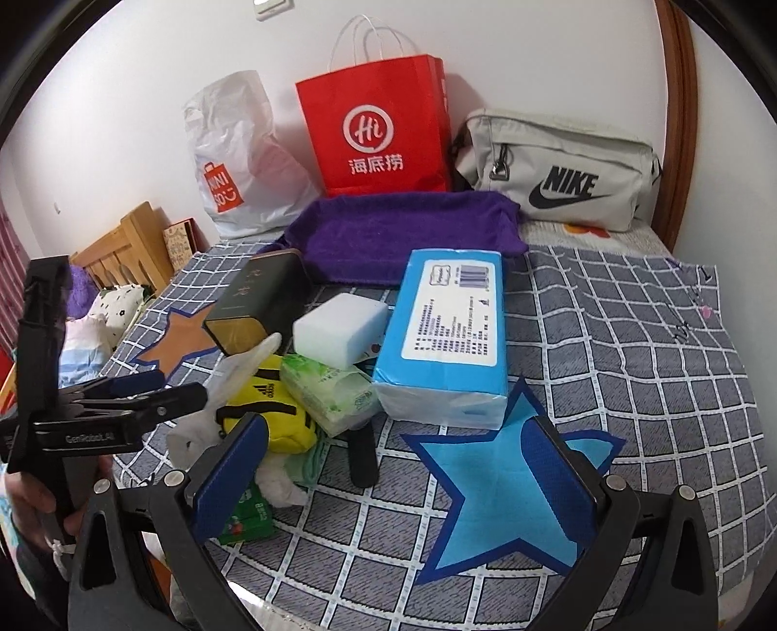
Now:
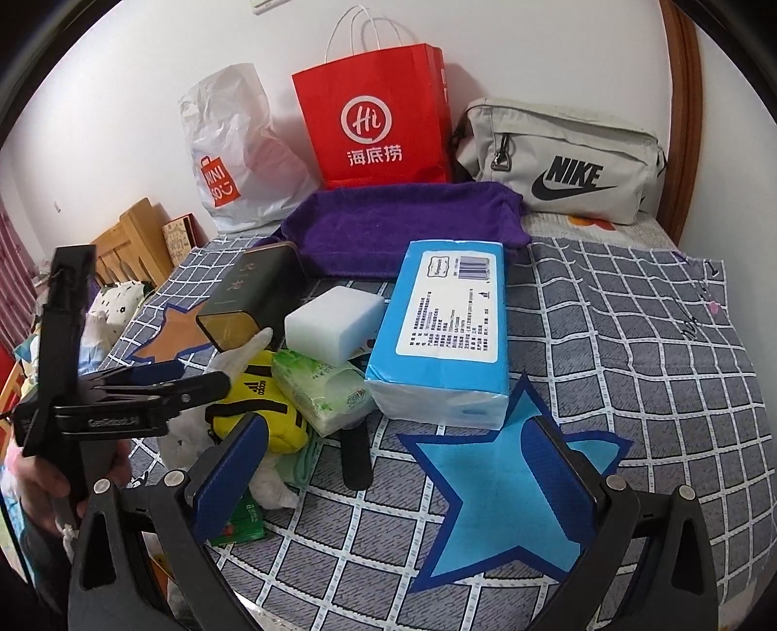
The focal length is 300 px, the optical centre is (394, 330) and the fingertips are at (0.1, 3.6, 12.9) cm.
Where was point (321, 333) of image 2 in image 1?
[329, 338]
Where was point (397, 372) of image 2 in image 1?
[403, 375]
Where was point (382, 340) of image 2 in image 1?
[388, 345]
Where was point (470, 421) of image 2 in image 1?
[471, 421]
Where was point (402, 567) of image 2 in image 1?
[408, 561]
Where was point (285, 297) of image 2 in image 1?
[290, 303]
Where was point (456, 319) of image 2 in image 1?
[457, 325]
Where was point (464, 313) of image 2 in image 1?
[465, 320]
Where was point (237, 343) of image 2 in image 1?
[244, 348]
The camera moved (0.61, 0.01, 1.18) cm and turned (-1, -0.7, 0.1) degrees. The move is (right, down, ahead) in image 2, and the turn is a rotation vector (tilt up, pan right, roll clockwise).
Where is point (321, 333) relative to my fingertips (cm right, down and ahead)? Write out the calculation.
Same point in image 1: (329, 338)
Lens distortion: small
Corrected for the turn = (329, 338) rotated by (1, 0.7, -0.1) degrees = (333, 333)
Shift in x = 333 − 321 = 12 px
Pixels from centre = 333 − 394 = -61 px
Depth = (focal length × move right − pixels from centre × move ahead) / shift = (300 × 0.61 − (-61) × 1.18) / 12 = (183 − (-71.98)) / 12 = 254.98 / 12 = 21.2 cm
Right of the camera = (x − centre x) × depth / focal length = (321 − 394) × 21.2 / 300 = -5.2 cm
Down from the camera = (y − centre y) × depth / focal length = (333 − 330) × 21.2 / 300 = 0.2 cm
From the fingertips = (right, down, depth) − fingertips = (-5.2, 0.2, 21.2) − (0.1, 3.6, 12.9) = (-5.3, -3.4, 8.3) cm
If I closed now, would that point be between the fingertips? no
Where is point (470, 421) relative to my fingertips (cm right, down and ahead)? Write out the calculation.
Same point in image 1: (471, 421)
Lens distortion: small
Corrected for the turn = (471, 421) rotated by (1, 0.7, -0.1) degrees = (475, 415)
Shift in y = 415 − 421 = -6 px, too small to triangulate
Depth by eye ≈ 19.3 cm
Right of the camera ≈ 5.1 cm
Down from the camera ≈ 6.2 cm
From the fingertips = (right, down, depth) − fingertips = (5.1, 6.2, 19.3) − (0.1, 3.6, 12.9) = (5.0, 2.6, 6.4) cm
If I closed now, would that point be between the fingertips? no
